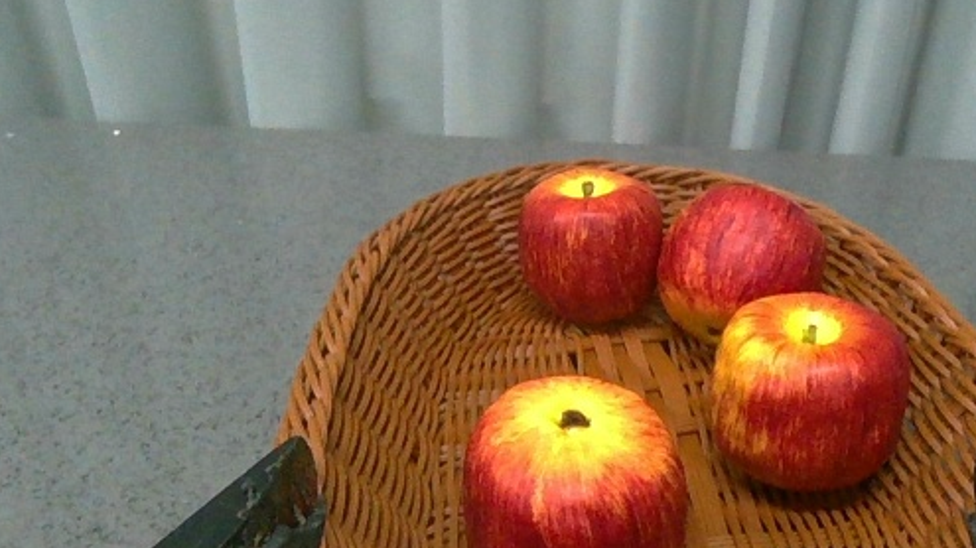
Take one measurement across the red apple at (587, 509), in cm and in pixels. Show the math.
True size ≈ 6.3 cm
Opposite edges: (464, 509), (685, 509)
Size in the image = 685 − 464 = 221 px
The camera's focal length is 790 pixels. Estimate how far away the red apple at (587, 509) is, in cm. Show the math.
Distance = focal length × true size / size in the image = 790 × 6.3 / 221 = 22.5 cm
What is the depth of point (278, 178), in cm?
57.0
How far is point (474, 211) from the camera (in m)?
0.40
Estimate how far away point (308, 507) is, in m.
0.09
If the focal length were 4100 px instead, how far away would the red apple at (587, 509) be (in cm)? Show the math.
Distance = focal length × true size / size in the image = 4100 × 6.3 / 221 = 116.9 cm
